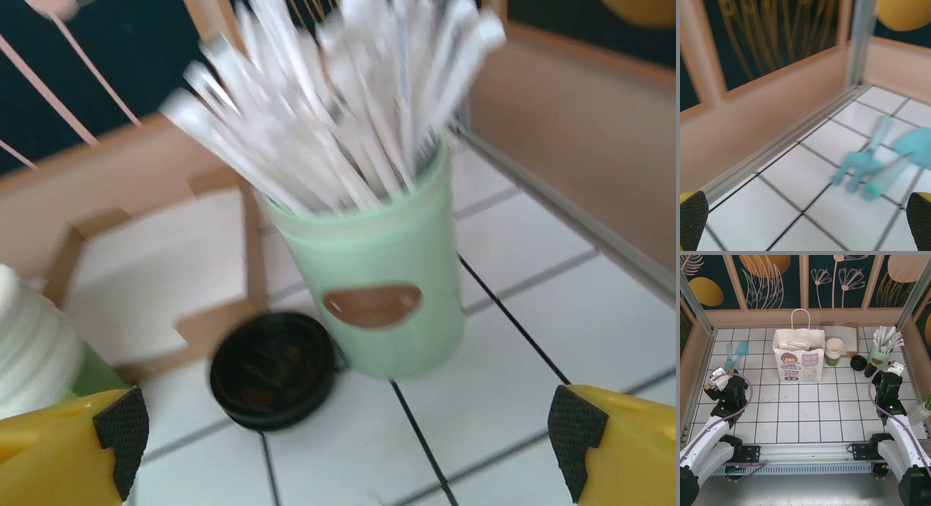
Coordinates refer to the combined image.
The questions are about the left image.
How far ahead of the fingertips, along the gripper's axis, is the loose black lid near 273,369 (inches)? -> 6.7 inches.
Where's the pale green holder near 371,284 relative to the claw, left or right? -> Right.
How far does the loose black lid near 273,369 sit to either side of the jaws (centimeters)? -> 4.9 centimeters to the left.
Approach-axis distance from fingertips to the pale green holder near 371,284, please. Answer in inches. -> 5.1 inches.
